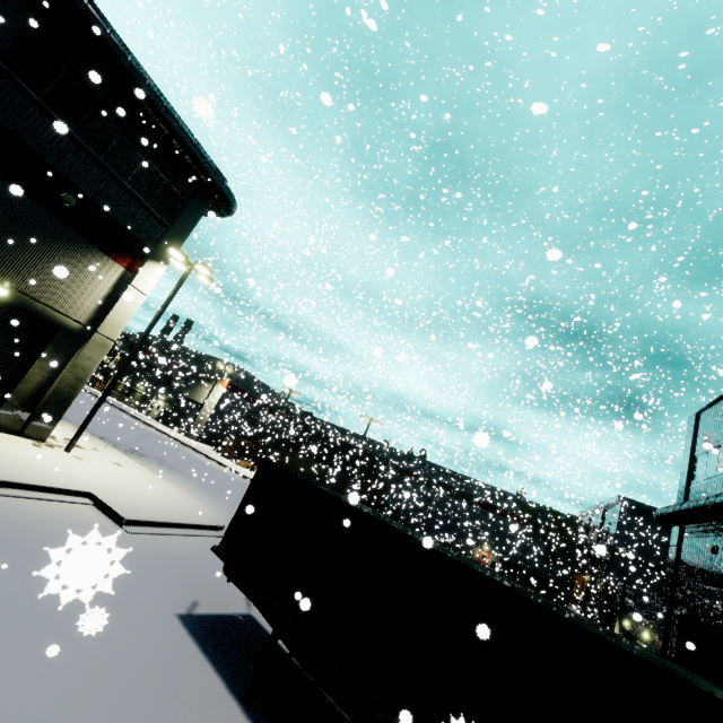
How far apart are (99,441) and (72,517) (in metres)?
11.8

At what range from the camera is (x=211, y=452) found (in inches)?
1612

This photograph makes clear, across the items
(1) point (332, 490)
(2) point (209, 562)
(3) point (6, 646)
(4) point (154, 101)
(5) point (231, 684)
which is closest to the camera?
(3) point (6, 646)

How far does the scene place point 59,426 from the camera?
62.8 ft

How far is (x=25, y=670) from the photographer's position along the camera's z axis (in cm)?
493

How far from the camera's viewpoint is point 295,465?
47000 mm

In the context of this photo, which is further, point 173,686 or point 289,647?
point 289,647

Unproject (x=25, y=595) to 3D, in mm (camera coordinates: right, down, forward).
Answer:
(-5869, 4093, 6312)

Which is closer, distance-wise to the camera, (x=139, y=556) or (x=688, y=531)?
(x=139, y=556)

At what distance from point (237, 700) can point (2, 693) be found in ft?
10.9

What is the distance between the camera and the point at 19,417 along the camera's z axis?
14.2m

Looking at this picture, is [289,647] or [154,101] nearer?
[289,647]

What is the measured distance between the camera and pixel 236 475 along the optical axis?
33750 mm

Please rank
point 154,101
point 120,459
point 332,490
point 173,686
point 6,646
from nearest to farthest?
1. point 6,646
2. point 173,686
3. point 332,490
4. point 154,101
5. point 120,459

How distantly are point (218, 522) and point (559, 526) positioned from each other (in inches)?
1892

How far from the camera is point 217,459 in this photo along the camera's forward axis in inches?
1454

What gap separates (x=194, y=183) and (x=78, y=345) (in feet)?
30.7

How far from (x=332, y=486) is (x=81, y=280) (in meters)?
35.6

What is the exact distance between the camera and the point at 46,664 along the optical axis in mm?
5168

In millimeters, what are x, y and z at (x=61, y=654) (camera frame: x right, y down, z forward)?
(-4518, 4416, 5445)

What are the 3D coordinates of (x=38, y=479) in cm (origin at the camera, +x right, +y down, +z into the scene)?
(-973, 356, 1091)

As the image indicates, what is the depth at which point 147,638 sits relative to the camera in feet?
21.8

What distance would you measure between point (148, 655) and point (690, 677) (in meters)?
7.94
